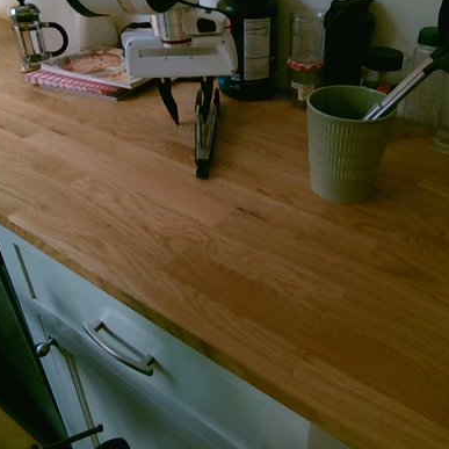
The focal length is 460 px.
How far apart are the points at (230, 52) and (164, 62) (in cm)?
12.1
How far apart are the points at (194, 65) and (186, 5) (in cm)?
10.5
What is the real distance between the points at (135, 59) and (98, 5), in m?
0.148
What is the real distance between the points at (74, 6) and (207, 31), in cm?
20.5
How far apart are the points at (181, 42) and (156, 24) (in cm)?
5.0
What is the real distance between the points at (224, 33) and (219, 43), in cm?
2.0
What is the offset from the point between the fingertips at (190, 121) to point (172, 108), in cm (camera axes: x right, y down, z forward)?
-3.2, -2.2, -2.3
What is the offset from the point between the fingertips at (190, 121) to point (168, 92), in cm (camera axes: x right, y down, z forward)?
-3.6, -4.9, -3.9
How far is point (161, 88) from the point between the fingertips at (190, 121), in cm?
8.4
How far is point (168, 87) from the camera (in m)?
0.835
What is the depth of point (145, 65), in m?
0.810
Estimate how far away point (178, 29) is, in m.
0.746
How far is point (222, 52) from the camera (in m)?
0.782
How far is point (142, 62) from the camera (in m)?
0.808
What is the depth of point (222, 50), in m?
0.779
